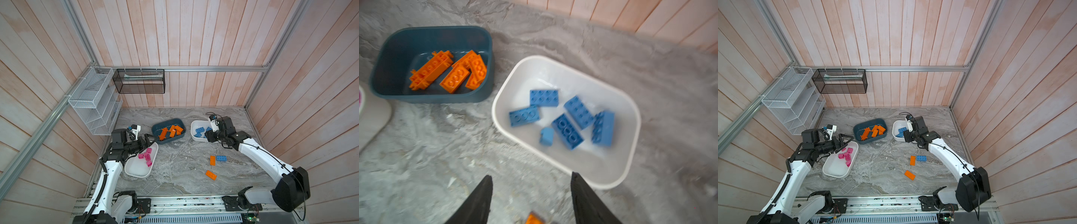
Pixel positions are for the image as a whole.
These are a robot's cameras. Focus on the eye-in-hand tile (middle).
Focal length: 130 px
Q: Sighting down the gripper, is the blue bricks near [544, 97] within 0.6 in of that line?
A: No
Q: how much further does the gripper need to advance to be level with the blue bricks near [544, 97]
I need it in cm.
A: 19.4
